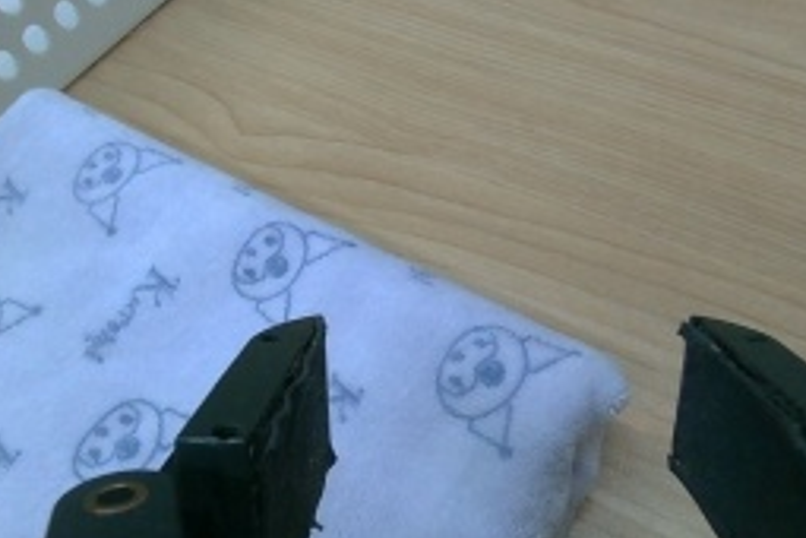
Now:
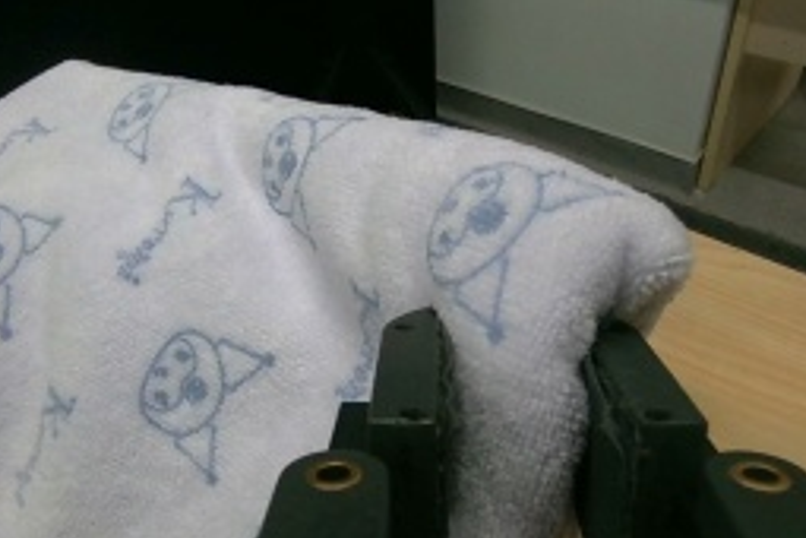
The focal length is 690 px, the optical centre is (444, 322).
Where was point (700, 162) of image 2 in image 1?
out of view
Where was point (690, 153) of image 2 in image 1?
out of view
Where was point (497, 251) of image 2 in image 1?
moved
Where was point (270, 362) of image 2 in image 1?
out of view
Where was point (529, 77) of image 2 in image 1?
out of view
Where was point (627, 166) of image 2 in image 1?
out of view
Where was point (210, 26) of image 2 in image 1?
out of view
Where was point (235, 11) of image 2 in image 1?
out of view
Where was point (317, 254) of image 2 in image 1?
out of view
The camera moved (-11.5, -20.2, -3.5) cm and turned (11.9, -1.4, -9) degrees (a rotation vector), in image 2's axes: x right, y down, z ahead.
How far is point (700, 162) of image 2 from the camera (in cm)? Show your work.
In image 1: out of view, so can't triangulate
Depth ≈ 146.1 cm
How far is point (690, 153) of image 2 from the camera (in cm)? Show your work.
In image 1: out of view, so can't triangulate
Depth ≈ 146.7 cm
